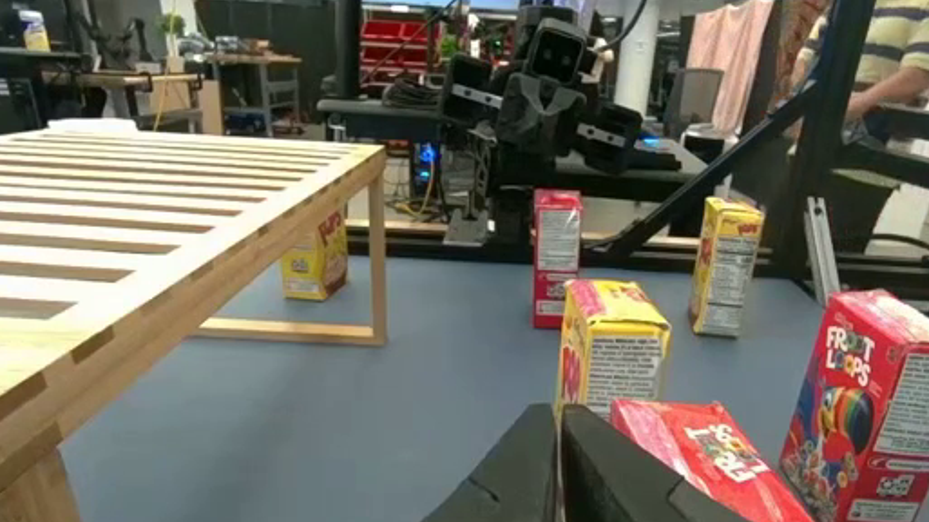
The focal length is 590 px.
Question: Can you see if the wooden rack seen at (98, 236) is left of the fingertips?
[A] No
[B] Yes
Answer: [B] Yes

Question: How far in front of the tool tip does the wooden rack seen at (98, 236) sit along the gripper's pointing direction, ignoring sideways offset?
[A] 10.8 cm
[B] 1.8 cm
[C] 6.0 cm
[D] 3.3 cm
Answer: [A] 10.8 cm

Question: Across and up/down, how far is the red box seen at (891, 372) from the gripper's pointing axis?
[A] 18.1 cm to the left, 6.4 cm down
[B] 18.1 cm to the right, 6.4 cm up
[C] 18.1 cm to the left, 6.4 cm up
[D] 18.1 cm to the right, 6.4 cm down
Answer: [D] 18.1 cm to the right, 6.4 cm down

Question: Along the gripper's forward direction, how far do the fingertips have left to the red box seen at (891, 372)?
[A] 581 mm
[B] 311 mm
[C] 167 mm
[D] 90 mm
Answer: [C] 167 mm

